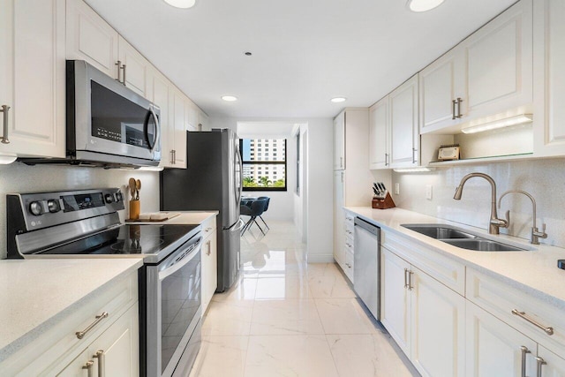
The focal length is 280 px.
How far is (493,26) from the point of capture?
1.54 metres

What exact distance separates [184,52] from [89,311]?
1.73 m

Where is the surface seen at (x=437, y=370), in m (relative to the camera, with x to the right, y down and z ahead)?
(0.83, 0.97, 1.49)

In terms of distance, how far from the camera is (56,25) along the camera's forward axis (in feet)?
3.97

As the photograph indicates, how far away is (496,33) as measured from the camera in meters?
1.52

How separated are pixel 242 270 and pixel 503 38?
3422 millimetres

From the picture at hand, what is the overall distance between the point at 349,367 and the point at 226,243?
1665 millimetres

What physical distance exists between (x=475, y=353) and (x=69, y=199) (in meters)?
2.21

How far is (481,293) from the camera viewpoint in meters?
1.20

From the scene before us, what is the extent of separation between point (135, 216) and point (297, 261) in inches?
98.8

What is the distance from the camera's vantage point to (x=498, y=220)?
1.72 metres

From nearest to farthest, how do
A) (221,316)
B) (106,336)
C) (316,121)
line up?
(106,336) → (221,316) → (316,121)

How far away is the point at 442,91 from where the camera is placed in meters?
1.99

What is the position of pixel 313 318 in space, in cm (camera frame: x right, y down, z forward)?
(28, 117, 249)

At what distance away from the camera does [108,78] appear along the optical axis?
144 cm

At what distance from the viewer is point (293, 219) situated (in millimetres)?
8039

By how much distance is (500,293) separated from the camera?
109 cm

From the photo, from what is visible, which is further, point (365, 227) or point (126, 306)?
point (365, 227)

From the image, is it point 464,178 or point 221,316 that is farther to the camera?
point 221,316

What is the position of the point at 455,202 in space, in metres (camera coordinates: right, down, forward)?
(1.40, 0.11, 2.25)

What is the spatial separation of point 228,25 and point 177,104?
133 cm

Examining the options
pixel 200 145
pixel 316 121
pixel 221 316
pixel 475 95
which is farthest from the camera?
pixel 316 121

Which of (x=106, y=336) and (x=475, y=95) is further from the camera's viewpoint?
(x=475, y=95)
